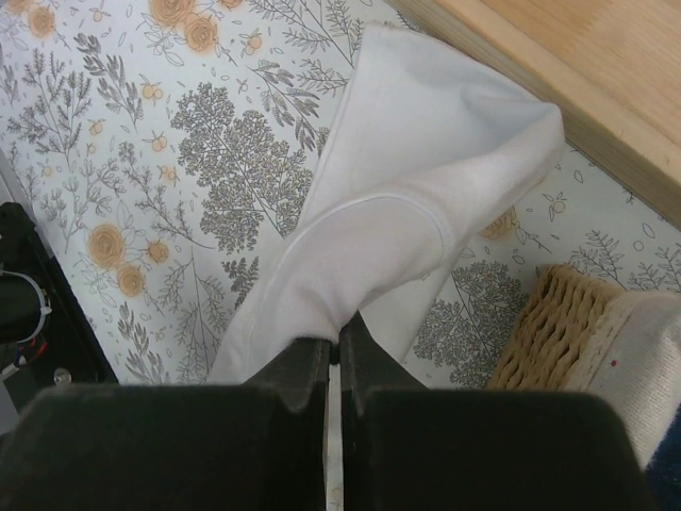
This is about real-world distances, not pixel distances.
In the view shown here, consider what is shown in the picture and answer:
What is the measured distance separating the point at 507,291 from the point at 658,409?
0.183 meters

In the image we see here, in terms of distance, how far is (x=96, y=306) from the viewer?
1.259 ft

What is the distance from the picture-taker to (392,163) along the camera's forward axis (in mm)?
304

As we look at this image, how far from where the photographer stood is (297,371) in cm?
8.6

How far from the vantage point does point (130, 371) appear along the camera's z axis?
14.82 inches

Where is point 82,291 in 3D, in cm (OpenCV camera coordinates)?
(-24.1, 2.9, 38.7)

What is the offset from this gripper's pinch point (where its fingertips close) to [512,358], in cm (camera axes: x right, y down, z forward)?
(11.3, 4.4, 12.0)

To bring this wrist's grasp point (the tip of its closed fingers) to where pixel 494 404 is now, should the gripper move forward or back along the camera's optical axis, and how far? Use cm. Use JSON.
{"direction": "back", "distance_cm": 11.6}

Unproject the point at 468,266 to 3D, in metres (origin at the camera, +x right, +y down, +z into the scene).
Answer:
(0.092, 0.005, 0.300)

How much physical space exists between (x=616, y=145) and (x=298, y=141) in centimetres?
21.4

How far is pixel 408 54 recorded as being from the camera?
293mm

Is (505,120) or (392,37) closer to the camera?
(505,120)

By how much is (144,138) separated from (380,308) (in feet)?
0.835

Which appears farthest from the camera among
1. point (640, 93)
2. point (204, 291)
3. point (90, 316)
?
point (90, 316)

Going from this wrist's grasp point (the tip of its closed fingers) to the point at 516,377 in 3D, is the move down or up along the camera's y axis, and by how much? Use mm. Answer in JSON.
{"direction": "down", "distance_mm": 49}

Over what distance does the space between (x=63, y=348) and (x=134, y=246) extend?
0.403ft

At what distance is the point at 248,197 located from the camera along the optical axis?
34.1 centimetres

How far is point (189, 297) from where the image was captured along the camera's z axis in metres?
0.358

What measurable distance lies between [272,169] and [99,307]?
210mm

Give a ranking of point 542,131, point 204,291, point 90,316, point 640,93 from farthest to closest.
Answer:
point 90,316 > point 204,291 > point 640,93 > point 542,131

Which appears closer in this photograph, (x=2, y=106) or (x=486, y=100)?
(x=486, y=100)

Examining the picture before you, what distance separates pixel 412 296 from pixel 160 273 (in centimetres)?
22.1

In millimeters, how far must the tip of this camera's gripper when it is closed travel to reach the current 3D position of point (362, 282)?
20

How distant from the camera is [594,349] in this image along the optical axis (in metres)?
0.150

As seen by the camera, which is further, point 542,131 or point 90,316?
point 90,316

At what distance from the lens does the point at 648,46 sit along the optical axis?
0.862 feet

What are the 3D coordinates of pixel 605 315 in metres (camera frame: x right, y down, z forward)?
(0.099, 0.021, 0.155)
